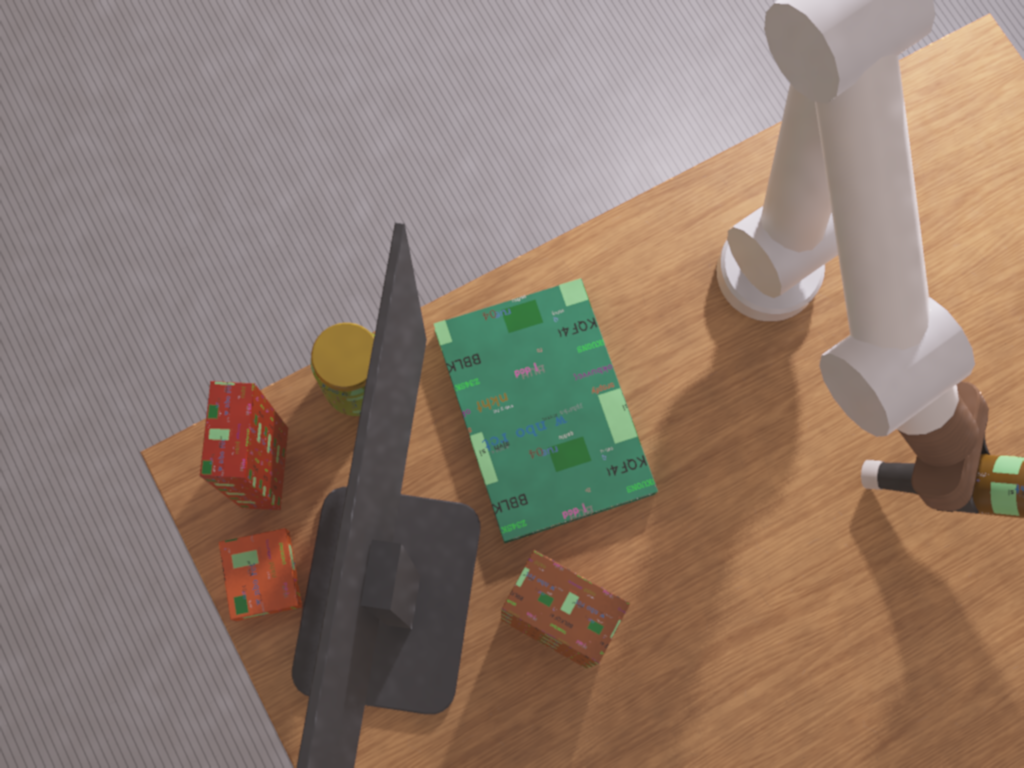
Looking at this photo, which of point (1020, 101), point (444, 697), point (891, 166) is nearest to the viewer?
point (891, 166)

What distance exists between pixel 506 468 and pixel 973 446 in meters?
0.47

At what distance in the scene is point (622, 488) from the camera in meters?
1.31

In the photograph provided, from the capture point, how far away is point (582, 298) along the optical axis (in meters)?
1.36

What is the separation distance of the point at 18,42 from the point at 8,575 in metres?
0.96

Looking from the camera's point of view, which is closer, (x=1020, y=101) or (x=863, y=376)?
(x=863, y=376)

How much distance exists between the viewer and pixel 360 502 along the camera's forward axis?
94.5 centimetres

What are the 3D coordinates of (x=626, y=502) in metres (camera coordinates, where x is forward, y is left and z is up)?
(1.331, -0.123, -0.127)

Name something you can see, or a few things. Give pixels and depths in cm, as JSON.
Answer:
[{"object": "box", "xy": [244, 446], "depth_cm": 114.4}, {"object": "monitor", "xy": [383, 568], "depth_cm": 103.3}]

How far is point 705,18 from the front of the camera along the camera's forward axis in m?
2.29

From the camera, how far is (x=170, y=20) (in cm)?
227.4

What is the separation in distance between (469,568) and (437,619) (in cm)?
6.2

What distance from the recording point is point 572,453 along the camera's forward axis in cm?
132.2

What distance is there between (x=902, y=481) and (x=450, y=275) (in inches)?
41.41

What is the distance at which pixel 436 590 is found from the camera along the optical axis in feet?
4.25

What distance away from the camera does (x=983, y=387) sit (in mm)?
1369

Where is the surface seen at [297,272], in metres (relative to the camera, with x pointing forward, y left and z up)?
(2.156, 0.372, 0.193)

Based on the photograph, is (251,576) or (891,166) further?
(251,576)
